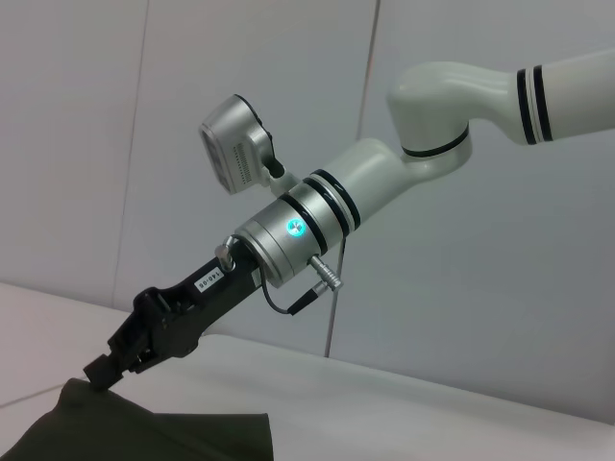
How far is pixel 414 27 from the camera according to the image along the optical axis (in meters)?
0.769

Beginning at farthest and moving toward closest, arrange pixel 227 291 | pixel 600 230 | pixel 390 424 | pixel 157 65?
1. pixel 157 65
2. pixel 600 230
3. pixel 390 424
4. pixel 227 291

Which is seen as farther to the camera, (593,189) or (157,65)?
(157,65)

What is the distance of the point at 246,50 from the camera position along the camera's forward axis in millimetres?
839

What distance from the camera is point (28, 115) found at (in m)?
0.954

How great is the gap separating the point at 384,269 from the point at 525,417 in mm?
246

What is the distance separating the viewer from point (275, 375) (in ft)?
2.342

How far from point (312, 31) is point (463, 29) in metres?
0.200

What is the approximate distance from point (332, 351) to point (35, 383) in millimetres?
389

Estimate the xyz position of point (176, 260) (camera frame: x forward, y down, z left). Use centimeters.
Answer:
(89.1, 4.1, 18.9)

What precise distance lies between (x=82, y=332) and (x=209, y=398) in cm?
25.1

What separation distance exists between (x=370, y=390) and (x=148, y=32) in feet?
1.996

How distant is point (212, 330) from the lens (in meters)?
0.876

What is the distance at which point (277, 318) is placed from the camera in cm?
84.6

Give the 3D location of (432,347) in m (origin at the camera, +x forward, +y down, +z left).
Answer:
(0.781, 0.151, -0.175)

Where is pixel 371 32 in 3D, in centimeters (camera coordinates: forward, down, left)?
(78.5, -27.0, -9.4)

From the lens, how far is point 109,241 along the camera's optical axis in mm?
924

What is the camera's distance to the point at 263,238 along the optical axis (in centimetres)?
44.0

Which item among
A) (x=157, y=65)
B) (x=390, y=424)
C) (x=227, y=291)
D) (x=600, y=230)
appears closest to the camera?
(x=227, y=291)

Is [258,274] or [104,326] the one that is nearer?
[258,274]

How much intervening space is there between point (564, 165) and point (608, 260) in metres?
0.126

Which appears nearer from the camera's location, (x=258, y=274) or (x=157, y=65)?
(x=258, y=274)

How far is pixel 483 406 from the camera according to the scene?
2.327 feet
